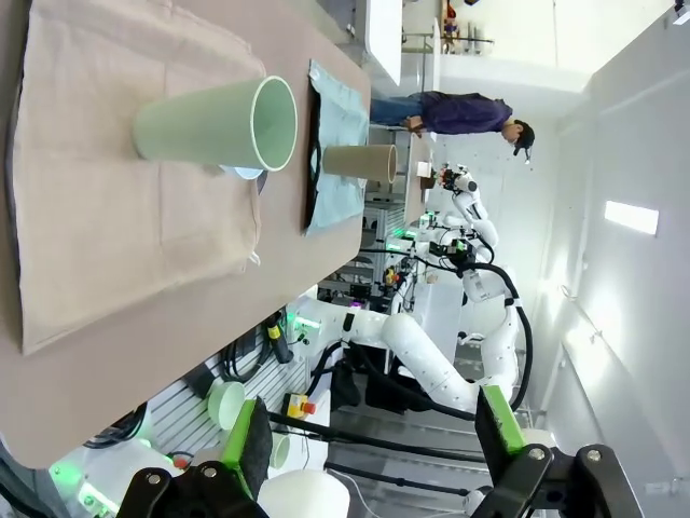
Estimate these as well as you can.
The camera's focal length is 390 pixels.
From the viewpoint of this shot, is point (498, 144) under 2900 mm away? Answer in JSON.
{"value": false}
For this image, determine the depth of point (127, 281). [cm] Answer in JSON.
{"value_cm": 36.7}
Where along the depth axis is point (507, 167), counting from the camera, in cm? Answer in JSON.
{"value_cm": 475.7}
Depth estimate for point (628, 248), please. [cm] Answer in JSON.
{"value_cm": 253.4}
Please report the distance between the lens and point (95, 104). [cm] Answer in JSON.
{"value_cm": 29.9}
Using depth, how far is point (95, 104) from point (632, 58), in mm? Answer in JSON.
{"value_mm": 3459}
